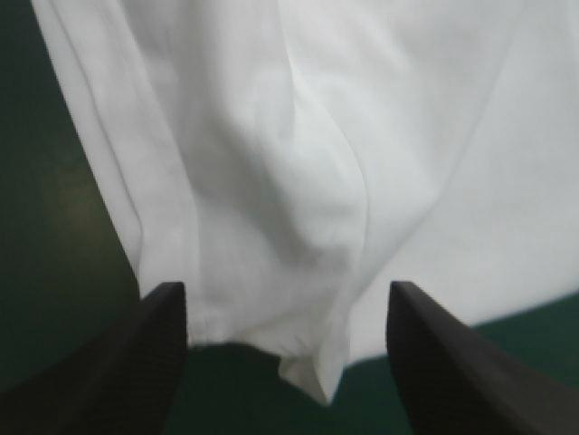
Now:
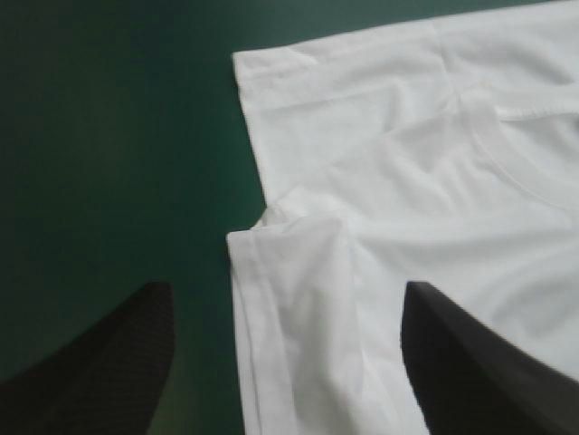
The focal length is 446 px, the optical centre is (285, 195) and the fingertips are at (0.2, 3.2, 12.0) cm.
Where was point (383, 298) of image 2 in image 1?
out of view
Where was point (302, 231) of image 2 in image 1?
out of view
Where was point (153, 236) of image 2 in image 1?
out of view
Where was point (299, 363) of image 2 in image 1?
[178, 104]
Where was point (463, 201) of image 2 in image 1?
out of view
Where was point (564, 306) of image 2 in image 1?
out of view
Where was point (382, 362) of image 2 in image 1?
[330, 81]
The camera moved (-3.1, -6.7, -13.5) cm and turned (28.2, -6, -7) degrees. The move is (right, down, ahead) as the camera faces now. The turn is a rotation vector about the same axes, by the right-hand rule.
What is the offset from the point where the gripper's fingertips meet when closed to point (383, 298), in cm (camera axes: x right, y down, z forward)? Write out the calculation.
Same point in image 1: out of view, so can't triangulate
Estimated depth: about 31.1 cm
Right of the camera = (x - centre x) * depth / focal length = (383 - 285) * 31.1 / 446 = 6.8 cm
Down from the camera = (y - centre y) * depth / focal length = (298 - 195) * 31.1 / 446 = 7.2 cm
Offset = (right, down, depth) - fingertips = (6.8, 7.2, 31.1) - (0.2, 3.2, 12.0) = (6.6, 4.0, 19.1) cm
Between the fingers? no
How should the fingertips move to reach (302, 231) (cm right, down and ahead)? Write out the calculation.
Same point in image 1: out of view, so can't triangulate
Estimated depth: about 32.2 cm
Right of the camera = (x - centre x) * depth / focal length = (302 - 285) * 32.2 / 446 = 1.2 cm
Down from the camera = (y - centre y) * depth / focal length = (231 - 195) * 32.2 / 446 = 2.6 cm
Offset = (right, down, depth) - fingertips = (1.2, 2.6, 32.2) - (0.2, 3.2, 12.0) = (1.0, -0.6, 20.2) cm
Between the fingers? no
